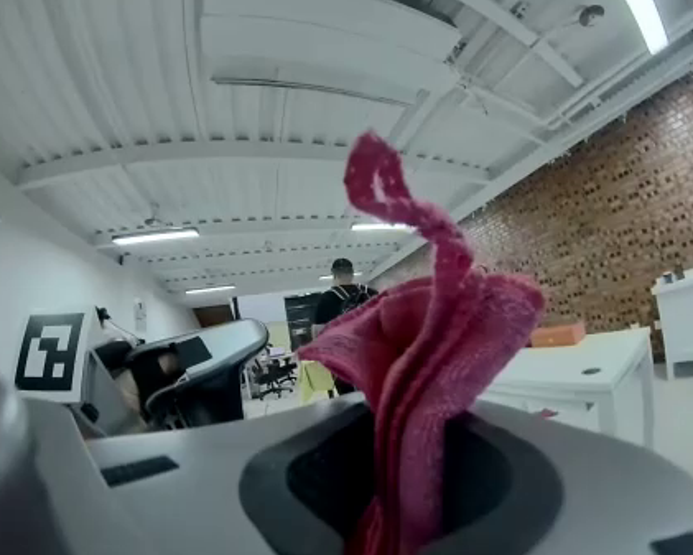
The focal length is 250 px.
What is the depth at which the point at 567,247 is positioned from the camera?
6.697 feet

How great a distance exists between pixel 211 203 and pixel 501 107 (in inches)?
142.04

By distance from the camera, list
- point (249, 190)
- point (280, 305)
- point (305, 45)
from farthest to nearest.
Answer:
point (280, 305) → point (249, 190) → point (305, 45)

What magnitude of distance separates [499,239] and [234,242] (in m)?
4.42

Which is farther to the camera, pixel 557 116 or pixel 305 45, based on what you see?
pixel 557 116

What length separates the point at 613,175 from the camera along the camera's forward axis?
55.81 inches

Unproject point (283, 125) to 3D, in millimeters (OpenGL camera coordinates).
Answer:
(-623, 1369, -2088)

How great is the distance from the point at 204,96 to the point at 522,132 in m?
2.83

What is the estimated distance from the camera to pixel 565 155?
1.88m

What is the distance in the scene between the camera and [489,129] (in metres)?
2.21

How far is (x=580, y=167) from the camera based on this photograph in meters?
1.74

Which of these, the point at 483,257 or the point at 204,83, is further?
the point at 483,257

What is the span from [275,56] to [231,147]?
119.0cm

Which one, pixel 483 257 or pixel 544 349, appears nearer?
pixel 544 349

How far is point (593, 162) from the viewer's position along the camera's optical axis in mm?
1589

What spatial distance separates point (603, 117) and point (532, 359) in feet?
8.53

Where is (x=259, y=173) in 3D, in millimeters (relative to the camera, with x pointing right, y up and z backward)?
(-1034, 1168, -2739)

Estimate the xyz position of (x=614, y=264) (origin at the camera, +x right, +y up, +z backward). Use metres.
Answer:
(2.575, 0.104, -1.538)

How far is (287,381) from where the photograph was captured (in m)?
5.59

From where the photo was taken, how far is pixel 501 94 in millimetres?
1590

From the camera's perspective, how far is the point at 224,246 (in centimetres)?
453.1

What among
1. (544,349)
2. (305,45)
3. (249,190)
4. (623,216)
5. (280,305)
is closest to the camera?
(544,349)

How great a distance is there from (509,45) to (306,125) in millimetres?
1883
